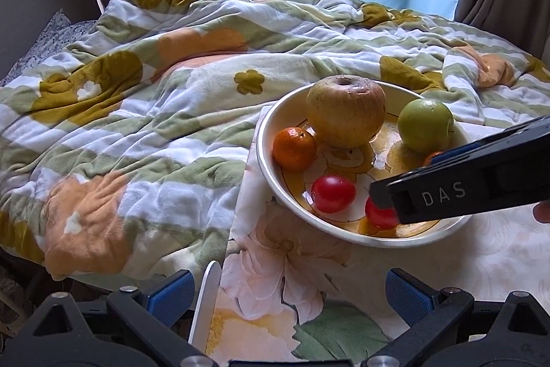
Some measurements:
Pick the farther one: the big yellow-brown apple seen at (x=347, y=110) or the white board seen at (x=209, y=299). The big yellow-brown apple
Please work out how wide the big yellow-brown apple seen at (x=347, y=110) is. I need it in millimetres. Approximately 67 mm
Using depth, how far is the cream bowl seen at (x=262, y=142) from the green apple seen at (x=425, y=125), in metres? Approximately 0.141 m
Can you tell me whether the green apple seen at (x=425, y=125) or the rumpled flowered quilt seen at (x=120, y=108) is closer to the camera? The green apple
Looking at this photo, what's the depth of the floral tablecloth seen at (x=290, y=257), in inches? Approximately 8.8 in
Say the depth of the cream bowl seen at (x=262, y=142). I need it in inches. Approximately 9.8 in
